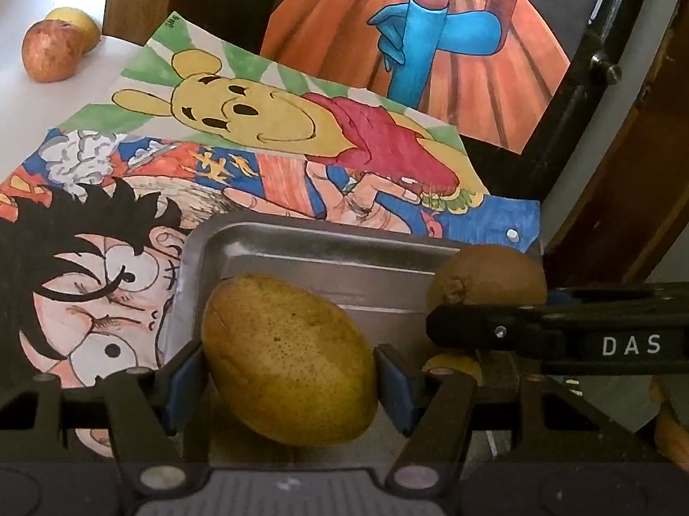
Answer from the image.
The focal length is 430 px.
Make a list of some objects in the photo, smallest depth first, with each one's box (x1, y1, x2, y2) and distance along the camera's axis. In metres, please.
- small yellow fruit: [422, 351, 483, 385], 0.181 m
- brown kiwi: [427, 244, 547, 311], 0.184 m
- metal tray: [165, 212, 465, 475], 0.248 m
- red apple: [22, 19, 85, 83], 0.320 m
- small yellow fruit: [45, 7, 101, 55], 0.382 m
- cartoon boy drawing: [112, 49, 488, 213], 0.409 m

